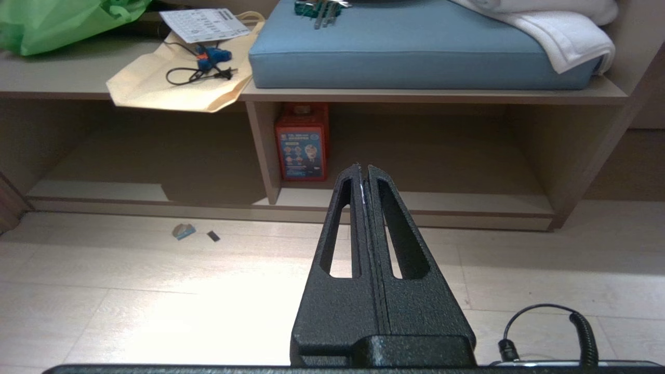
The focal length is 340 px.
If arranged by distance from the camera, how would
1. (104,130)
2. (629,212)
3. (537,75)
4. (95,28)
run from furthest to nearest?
(104,130) > (629,212) > (95,28) > (537,75)

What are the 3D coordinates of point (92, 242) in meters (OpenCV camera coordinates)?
(-0.710, 0.156, 0.981)

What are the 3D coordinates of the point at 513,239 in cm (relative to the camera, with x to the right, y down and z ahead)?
(50.5, 14.0, 95.7)

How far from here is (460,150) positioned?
1.12 m

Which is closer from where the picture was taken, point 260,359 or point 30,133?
point 260,359

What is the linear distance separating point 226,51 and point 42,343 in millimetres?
816

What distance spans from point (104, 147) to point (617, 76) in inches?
58.79

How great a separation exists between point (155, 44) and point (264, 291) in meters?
0.75

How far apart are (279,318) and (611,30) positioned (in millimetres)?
979

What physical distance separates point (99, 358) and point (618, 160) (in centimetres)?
164.0

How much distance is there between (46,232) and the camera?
1011mm

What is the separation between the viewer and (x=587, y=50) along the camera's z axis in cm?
64.1

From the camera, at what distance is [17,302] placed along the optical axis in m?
0.85

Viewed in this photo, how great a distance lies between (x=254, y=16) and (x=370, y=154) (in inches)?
22.09

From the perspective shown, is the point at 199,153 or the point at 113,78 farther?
the point at 199,153

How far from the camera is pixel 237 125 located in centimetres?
126.3

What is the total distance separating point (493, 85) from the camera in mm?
705

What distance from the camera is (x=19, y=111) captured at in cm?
100.0

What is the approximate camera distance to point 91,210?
41.18 inches

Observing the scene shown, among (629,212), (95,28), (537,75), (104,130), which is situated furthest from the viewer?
(104,130)

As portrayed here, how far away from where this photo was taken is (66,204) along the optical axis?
1034mm

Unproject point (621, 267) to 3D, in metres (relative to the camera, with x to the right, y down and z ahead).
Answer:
(0.748, 0.205, 0.881)

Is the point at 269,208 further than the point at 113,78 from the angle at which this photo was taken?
Yes
